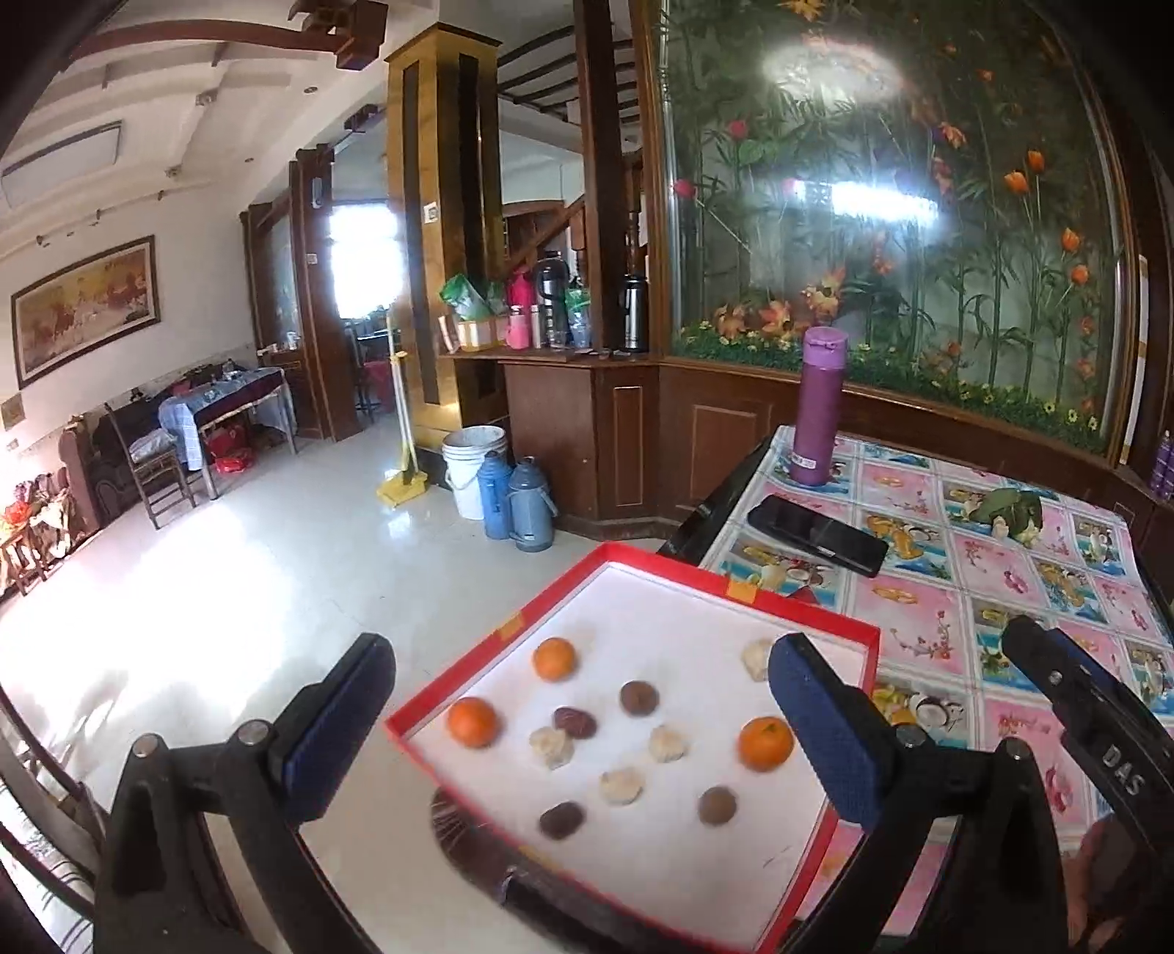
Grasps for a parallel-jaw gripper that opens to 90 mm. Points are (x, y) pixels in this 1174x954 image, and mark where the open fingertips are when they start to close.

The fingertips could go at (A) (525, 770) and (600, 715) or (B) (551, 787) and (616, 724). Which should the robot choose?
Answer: A

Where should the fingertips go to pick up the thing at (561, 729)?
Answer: [[534, 722], [591, 759]]

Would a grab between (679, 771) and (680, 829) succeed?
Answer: No

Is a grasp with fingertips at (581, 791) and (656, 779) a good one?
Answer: Yes

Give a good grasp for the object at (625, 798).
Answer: [[616, 764], [624, 821]]

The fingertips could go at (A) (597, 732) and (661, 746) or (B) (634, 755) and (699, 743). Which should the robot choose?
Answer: B

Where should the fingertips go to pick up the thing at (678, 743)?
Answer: [[632, 743], [700, 752]]

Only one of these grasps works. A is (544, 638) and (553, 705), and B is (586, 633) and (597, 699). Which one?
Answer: A

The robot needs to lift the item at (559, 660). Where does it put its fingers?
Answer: [[522, 672], [590, 664]]

